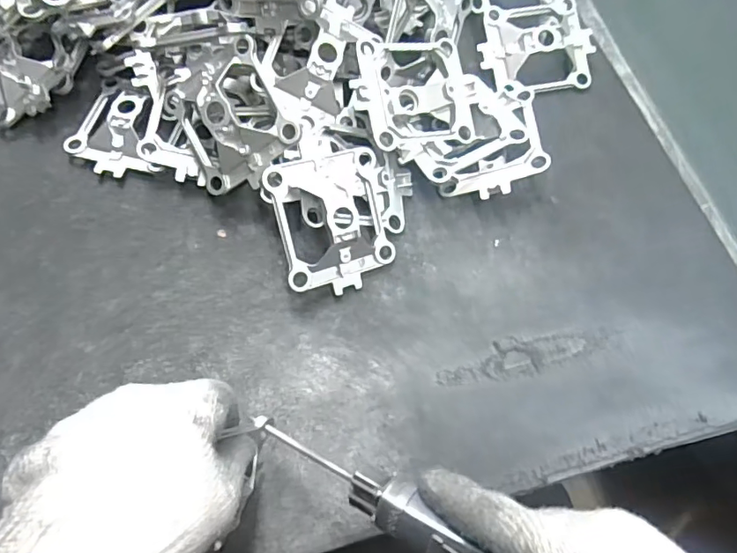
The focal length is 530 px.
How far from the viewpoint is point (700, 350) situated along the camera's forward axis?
17.21 inches

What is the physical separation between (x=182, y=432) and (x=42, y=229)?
0.307 metres

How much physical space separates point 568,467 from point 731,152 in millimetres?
365

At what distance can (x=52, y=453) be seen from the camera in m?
0.244

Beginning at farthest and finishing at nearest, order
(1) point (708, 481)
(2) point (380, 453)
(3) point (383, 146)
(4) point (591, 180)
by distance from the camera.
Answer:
1. (1) point (708, 481)
2. (4) point (591, 180)
3. (3) point (383, 146)
4. (2) point (380, 453)

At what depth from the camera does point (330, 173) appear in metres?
0.421

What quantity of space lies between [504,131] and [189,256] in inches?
11.76

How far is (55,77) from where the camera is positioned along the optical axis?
485 millimetres

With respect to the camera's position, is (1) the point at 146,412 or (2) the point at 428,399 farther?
(2) the point at 428,399

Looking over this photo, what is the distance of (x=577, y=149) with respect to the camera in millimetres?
516

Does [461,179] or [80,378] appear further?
[461,179]

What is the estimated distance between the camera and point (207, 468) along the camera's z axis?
0.862 ft

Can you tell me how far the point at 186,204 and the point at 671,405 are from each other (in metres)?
0.444

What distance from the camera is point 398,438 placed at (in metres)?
0.404

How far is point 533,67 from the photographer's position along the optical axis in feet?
1.745

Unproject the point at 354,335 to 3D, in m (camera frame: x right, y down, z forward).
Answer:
(-0.011, 0.049, 0.437)

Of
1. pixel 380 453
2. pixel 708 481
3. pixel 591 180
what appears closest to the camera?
pixel 380 453

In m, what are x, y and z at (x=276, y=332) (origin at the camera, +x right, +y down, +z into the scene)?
(-0.076, 0.046, 0.437)

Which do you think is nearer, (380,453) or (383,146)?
(380,453)

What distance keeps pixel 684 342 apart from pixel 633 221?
11.7 cm

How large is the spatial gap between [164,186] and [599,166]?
1.351ft

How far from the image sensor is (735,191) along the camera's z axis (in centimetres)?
51.2

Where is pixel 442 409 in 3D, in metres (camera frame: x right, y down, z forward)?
(0.058, 0.105, 0.414)
